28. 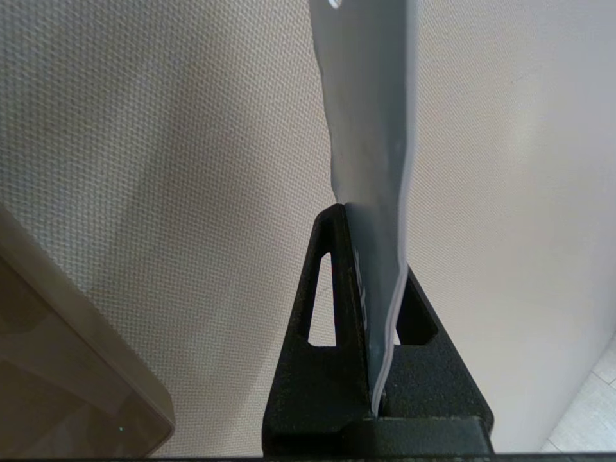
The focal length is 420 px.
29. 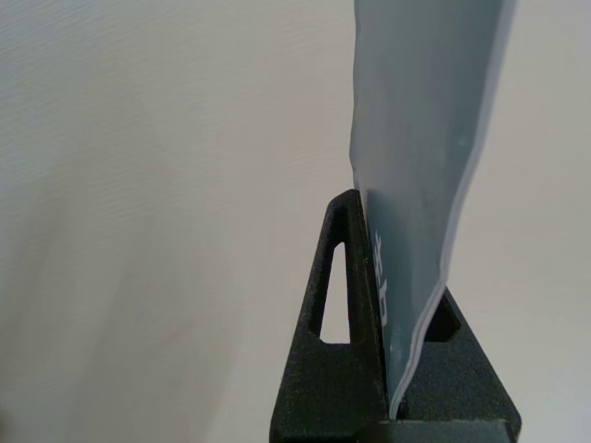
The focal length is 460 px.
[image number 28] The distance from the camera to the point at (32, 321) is 110 mm.
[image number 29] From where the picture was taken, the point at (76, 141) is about 197 mm away.
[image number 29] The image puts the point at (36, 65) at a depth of 184 mm.
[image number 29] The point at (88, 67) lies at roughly 194 mm from the camera.
